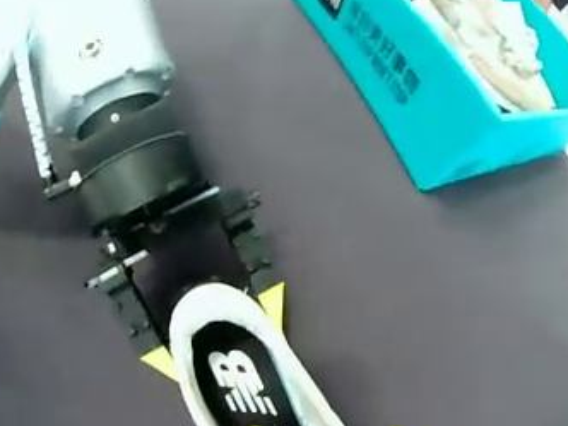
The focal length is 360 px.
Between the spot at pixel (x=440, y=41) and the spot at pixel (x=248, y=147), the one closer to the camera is the spot at pixel (x=440, y=41).
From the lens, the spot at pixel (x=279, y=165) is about 0.355 meters away.
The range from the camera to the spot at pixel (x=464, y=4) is 0.404 meters.
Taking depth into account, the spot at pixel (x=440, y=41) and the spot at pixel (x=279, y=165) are 0.191 meters apart.
